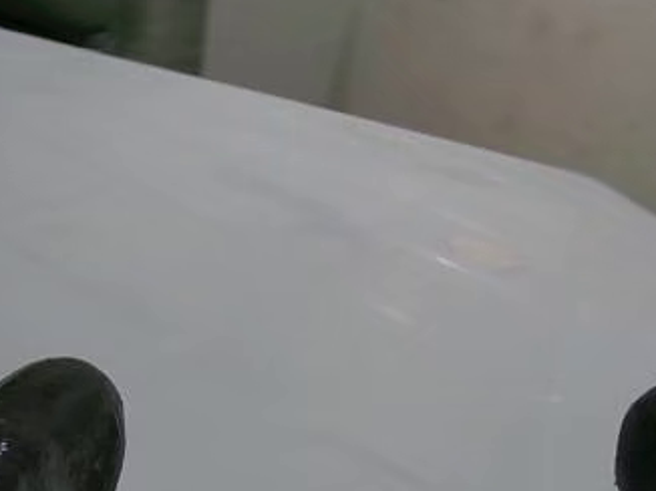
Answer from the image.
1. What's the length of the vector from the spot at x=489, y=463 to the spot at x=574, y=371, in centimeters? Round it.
Approximately 12 centimeters.
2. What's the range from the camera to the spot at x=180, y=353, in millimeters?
Approximately 264 millimeters.
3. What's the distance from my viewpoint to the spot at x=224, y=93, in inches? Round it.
Approximately 29 inches.
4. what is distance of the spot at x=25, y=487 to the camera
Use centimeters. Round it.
Approximately 7 centimeters.
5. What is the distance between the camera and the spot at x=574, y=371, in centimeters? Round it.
Approximately 36 centimeters.
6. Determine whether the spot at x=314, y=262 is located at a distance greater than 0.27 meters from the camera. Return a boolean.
True
